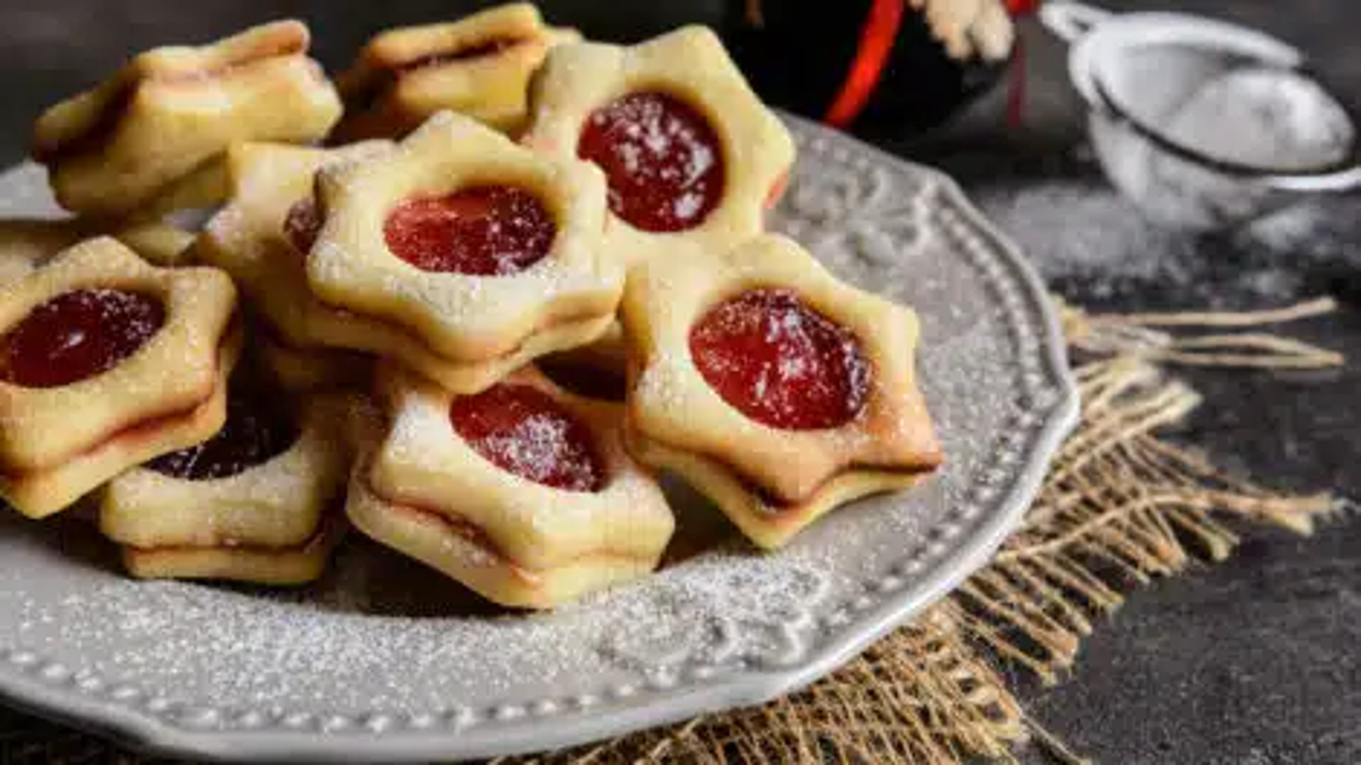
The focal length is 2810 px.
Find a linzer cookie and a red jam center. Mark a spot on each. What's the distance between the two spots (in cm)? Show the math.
Linzer cookie: at (508, 491), depth ≈ 39.3 cm
Red jam center: at (780, 360), depth ≈ 41.9 cm
Offset in the image plane ≈ 4.3 cm
Depth offset = 41.9 − 39.3 = 2.6 cm
Straight-line distance = √(offset in the image plane² + depth offset²) = √(4.3² + 2.6²) = 5.0 cm
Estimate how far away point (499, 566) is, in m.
0.392
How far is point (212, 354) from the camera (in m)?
0.406
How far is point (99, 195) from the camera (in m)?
0.440
